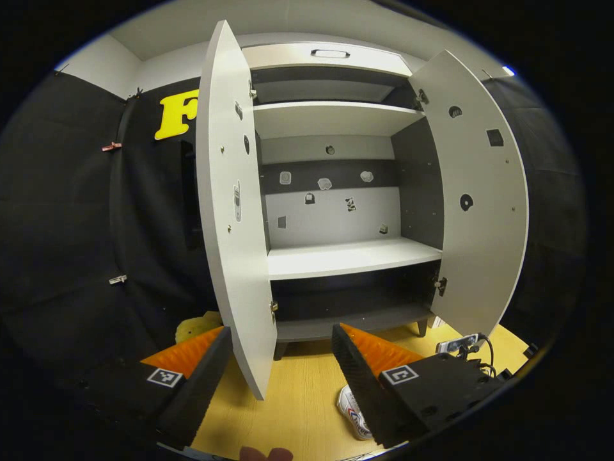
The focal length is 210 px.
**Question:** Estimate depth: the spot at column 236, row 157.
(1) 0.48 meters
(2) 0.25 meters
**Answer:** 2

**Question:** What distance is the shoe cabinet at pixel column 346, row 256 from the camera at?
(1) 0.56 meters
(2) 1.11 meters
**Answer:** 1

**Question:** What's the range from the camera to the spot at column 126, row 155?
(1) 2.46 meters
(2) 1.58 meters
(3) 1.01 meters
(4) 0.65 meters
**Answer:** 4

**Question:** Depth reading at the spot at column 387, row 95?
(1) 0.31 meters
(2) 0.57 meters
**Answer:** 2

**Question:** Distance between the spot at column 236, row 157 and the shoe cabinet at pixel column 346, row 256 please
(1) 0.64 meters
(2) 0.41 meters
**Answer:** 2

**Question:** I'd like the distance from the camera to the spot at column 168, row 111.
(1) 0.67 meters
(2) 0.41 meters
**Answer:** 1

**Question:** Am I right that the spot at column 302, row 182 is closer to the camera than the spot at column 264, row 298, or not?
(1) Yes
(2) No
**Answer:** 2

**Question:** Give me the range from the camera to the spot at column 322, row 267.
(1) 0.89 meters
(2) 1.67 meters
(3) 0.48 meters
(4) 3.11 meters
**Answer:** 3

